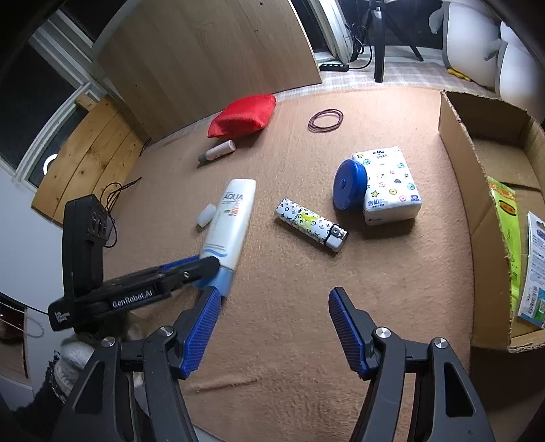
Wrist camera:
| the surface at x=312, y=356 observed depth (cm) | 15.8 |
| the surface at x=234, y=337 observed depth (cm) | 19.5 |
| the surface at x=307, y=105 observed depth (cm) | 30.5 |
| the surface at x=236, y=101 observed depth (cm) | 33.3 |
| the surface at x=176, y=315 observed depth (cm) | 23.8 |
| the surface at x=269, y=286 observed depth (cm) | 20.4 |
